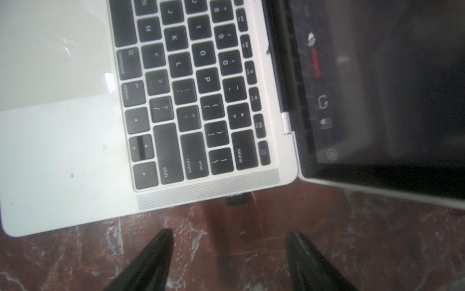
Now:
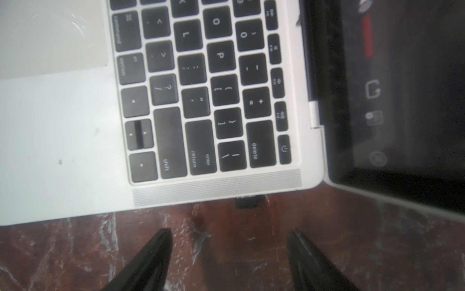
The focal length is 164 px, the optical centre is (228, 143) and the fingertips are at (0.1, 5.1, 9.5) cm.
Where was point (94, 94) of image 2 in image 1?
[101, 116]
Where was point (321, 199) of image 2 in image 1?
[299, 193]
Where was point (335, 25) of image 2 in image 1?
[295, 53]
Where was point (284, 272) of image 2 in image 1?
[272, 261]
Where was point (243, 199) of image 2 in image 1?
[233, 197]
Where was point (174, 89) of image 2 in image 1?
[170, 108]
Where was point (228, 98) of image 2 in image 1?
[216, 113]
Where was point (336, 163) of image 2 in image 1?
[307, 162]
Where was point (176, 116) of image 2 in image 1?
[173, 130]
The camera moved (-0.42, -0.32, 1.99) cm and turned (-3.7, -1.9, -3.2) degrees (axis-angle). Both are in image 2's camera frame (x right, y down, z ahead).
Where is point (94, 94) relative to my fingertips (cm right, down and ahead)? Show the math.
Match in image 1: (101, 116)
Lens distortion: small
Corrected for the turn = (101, 116) rotated by (3.7, 1.9, 3.2) degrees = (110, 99)
Shift in x = 110 − 94 = 16 px
Pixels from centre = 110 − 228 = -118 px
Depth = (focal length × move right − pixels from centre × move ahead) / shift = (164 × (-0.42) − (-118) × 1.99) / 16 = (-68.88 − (-234.82)) / 16 = 165.94 / 16 = 10.4 cm
Right of the camera ≈ -8.6 cm
Down from the camera ≈ -2.9 cm
From the fingertips = (right, down, depth) − fingertips = (-8.6, -2.9, 10.4) − (0.1, 5.1, 9.5) = (-8.7, -8.0, 0.9) cm
Would the fingertips close on that exact spot? no
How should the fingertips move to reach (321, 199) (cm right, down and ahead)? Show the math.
Match in image 1: (299, 193)
Lens distortion: small
Corrected for the turn = (299, 193) rotated by (3.7, 1.9, 3.2) degrees = (302, 186)
Shift in x = 302 − 321 = -19 px
Pixels from centre = 302 − 228 = 74 px
Depth = (focal length × move right − pixels from centre × move ahead) / shift = (164 × (-0.42) − 74 × 1.99) / (-19) = (-68.88 − 147.26) / (-19) = -216.14 / (-19) = 11.4 cm
Right of the camera ≈ 6.5 cm
Down from the camera ≈ 3.7 cm
From the fingertips = (right, down, depth) − fingertips = (6.5, 3.7, 11.4) − (0.1, 5.1, 9.5) = (6.4, -1.4, 1.9) cm
Would the fingertips close on that exact spot? no
